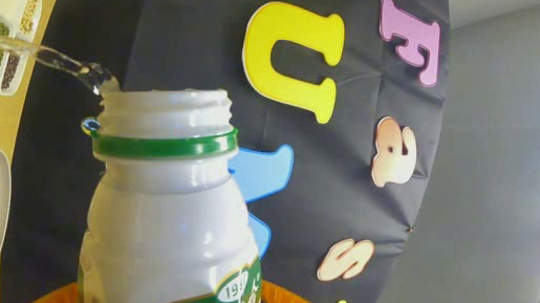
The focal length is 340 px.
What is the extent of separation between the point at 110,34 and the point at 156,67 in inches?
5.75

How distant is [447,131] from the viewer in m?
1.401

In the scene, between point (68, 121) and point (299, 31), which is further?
point (299, 31)

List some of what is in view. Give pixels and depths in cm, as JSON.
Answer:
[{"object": "bottle", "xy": [169, 280], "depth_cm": 8.1}]

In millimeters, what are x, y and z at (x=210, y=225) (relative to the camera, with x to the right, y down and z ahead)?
(-15, 23, 89)

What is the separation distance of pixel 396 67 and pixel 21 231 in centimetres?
130.1

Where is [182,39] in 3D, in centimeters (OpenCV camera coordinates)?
(-20.2, -31.7, 78.2)

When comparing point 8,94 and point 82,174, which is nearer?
point 8,94

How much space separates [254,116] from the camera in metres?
0.881

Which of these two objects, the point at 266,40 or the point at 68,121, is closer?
the point at 68,121

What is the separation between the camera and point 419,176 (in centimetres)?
125.3

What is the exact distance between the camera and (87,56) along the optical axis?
671mm

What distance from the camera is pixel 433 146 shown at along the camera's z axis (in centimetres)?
129.7

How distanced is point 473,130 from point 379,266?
3.070 feet

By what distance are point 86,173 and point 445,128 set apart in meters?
1.398

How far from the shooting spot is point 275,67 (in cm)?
91.5

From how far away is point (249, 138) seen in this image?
874 mm

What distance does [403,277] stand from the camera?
4.199 ft
